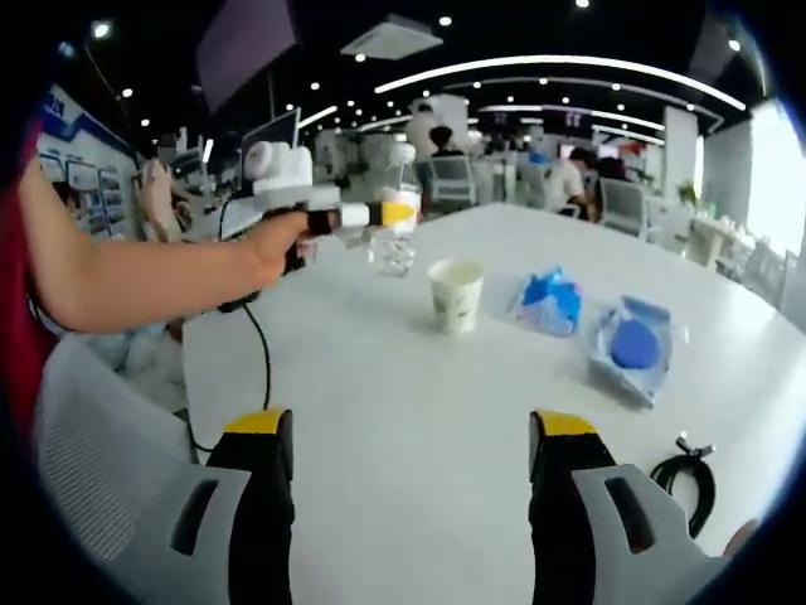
If this photo were mirrored by mistake, on which side of the blue disc would the paper cup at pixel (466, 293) appear, left or right?

right

Which thirds line could the blue disc reach without crossing the centre of the frame: right or left?

right

